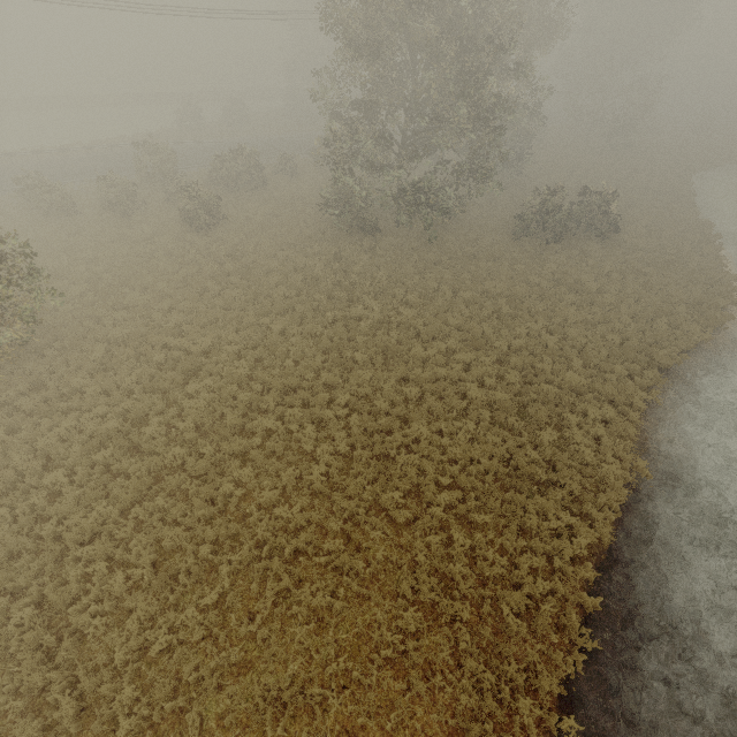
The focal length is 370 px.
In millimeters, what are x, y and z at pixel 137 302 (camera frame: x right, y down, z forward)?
(-11533, -3307, 18406)

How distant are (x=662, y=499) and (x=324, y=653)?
11474 millimetres

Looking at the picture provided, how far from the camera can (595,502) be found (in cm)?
1180

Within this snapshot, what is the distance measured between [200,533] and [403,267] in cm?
1659

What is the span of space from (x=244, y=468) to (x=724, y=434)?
58.6ft

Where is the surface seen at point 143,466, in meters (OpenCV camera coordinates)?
(-7.14, 3.12, 11.68)

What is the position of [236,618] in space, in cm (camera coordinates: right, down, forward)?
(-329, 625, 920)

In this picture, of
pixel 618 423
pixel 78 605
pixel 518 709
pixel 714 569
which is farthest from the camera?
pixel 618 423

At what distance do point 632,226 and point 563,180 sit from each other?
1077 centimetres

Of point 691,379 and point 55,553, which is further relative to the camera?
point 691,379

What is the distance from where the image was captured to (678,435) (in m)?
14.0

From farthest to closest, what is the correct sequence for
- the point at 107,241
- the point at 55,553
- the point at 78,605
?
1. the point at 107,241
2. the point at 55,553
3. the point at 78,605

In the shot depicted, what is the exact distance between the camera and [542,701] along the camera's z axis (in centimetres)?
827

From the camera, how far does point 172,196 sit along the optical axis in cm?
2656

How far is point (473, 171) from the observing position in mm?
21531

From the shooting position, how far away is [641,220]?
27984 millimetres

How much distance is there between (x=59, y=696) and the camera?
7777 millimetres

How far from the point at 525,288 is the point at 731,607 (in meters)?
15.4

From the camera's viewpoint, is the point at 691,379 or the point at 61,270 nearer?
the point at 691,379

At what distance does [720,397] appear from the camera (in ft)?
51.4

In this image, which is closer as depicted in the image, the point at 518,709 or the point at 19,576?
the point at 518,709

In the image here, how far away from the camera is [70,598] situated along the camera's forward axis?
9180 mm
